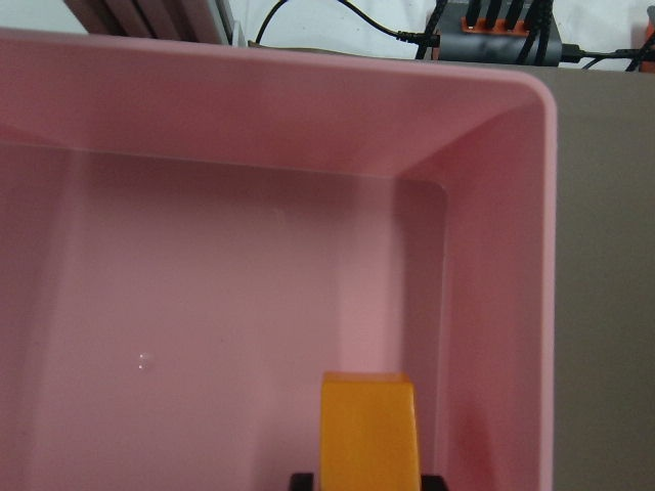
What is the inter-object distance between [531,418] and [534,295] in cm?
4.0

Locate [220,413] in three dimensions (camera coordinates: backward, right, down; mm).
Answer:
(-241, -55, 86)

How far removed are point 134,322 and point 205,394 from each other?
2.08 inches

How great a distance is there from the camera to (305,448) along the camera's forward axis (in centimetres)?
23.9

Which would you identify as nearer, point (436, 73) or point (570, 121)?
point (436, 73)

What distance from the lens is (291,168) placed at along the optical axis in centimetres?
26.3

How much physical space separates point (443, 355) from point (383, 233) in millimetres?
71

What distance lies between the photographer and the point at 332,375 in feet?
0.536

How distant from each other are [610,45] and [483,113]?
0.972 ft

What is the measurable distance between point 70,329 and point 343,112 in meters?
0.179

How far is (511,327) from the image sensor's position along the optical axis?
0.175m

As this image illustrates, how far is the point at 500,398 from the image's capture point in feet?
0.580

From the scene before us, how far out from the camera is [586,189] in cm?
26.7

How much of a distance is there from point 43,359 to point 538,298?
9.33 inches

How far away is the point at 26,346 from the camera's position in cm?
24.4

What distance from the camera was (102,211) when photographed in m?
0.257

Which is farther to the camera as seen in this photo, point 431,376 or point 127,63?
point 431,376

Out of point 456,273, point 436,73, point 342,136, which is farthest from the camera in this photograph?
point 456,273

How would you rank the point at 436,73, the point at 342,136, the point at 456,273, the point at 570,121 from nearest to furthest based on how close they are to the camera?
the point at 436,73, the point at 342,136, the point at 456,273, the point at 570,121

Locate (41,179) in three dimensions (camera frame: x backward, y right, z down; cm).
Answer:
(-26.0, -15.8, -3.6)

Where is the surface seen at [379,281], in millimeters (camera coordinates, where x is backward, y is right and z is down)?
(-254, 27, 20)

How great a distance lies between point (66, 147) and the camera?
26.2cm

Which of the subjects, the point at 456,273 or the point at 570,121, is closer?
the point at 456,273
